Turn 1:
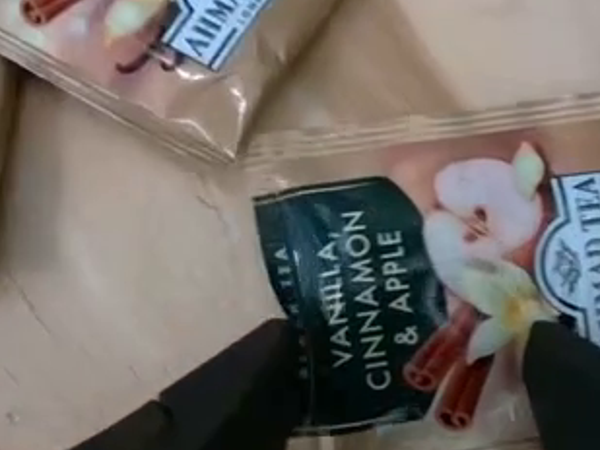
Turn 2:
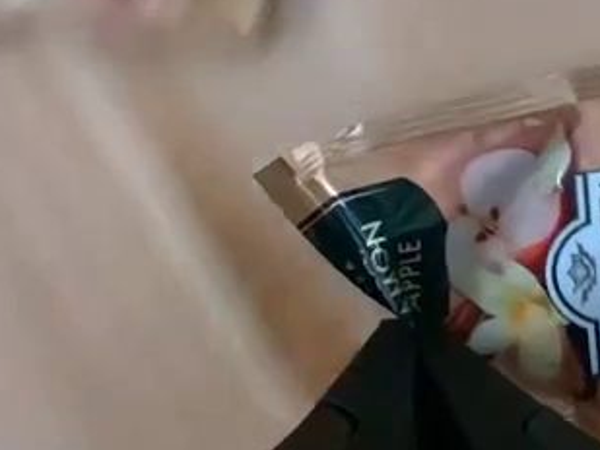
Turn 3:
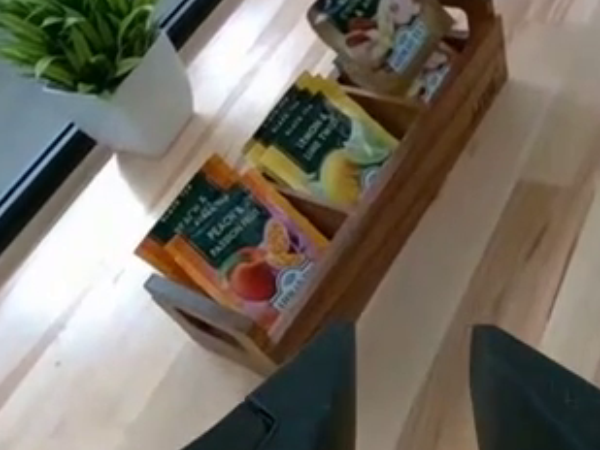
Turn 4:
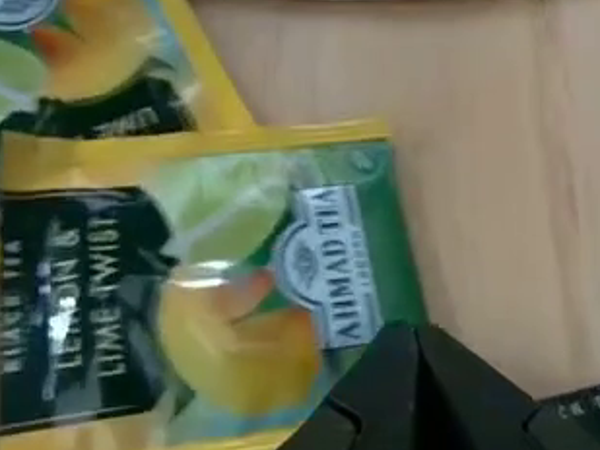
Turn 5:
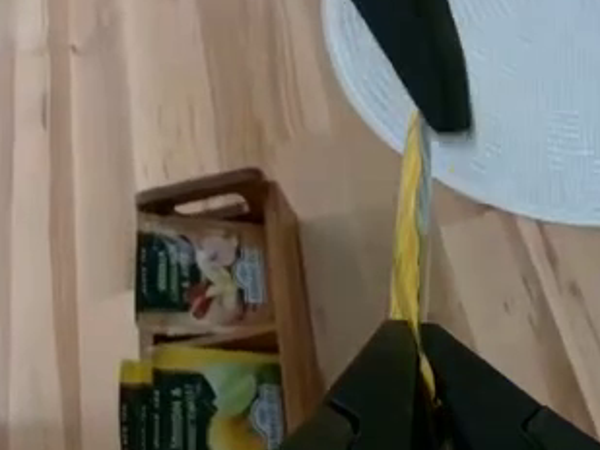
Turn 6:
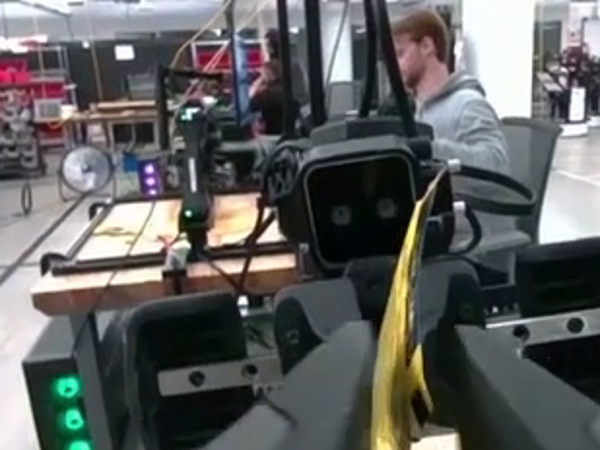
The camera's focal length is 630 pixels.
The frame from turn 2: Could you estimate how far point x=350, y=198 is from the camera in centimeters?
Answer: 9.8 centimeters
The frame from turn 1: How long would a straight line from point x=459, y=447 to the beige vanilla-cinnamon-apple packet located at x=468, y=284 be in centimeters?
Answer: 2.8 centimeters
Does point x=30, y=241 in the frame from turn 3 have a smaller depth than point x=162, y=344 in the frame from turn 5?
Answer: Nope
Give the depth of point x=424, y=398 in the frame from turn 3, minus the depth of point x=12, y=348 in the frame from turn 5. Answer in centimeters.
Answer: -10.8 centimeters
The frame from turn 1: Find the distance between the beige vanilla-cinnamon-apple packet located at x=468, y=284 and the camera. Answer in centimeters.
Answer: 10.6 centimeters
